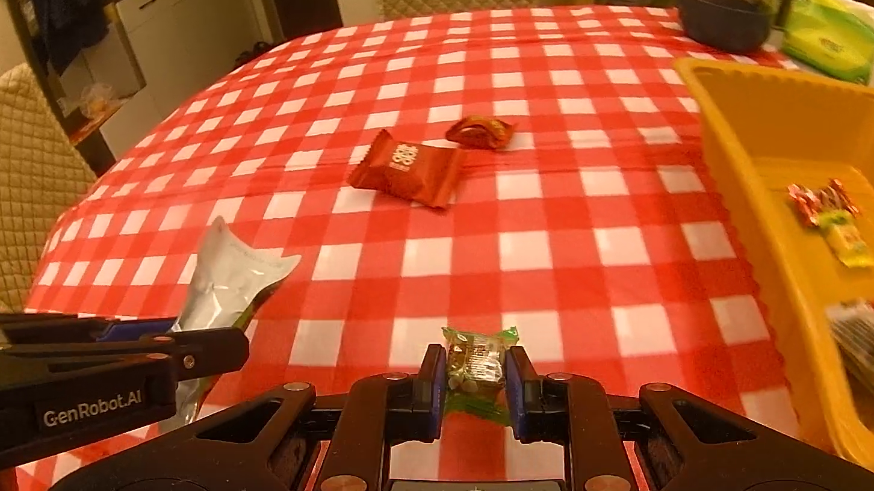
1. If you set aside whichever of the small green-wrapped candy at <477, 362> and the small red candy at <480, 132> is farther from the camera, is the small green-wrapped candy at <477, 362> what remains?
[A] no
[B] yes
B
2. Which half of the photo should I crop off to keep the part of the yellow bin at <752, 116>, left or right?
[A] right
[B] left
B
